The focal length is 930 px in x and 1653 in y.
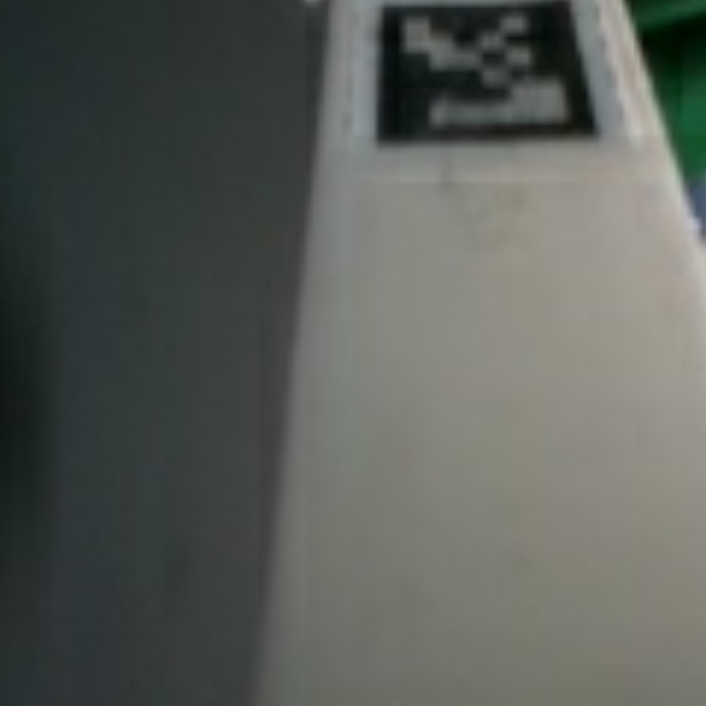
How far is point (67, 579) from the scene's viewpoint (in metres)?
0.156

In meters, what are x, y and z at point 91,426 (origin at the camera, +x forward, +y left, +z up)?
(0.165, 0.044, -0.007)

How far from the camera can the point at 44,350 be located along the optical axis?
0.156m

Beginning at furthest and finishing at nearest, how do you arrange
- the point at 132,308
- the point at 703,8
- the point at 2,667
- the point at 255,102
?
the point at 703,8
the point at 255,102
the point at 132,308
the point at 2,667

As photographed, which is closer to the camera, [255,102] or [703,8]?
[255,102]

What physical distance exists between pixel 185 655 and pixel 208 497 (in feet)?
0.066

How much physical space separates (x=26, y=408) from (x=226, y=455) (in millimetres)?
55

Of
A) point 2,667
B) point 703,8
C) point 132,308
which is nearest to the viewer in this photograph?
point 2,667

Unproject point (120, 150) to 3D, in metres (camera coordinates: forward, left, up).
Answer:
(0.179, 0.043, 0.021)

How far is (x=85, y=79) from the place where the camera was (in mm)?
172

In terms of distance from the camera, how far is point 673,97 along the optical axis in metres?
0.777

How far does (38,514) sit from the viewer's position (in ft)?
0.498

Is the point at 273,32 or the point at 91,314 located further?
the point at 273,32

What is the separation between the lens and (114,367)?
17.2 centimetres

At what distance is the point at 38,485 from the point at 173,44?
6.7 centimetres

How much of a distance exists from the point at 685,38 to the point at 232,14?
650 mm

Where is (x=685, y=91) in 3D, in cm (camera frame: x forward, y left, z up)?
(77.4, -28.5, 12.7)

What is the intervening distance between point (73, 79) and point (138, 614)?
0.054 metres

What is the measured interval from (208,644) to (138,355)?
36 mm

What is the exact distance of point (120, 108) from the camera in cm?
18.0

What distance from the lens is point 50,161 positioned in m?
0.162

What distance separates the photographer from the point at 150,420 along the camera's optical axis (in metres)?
0.179
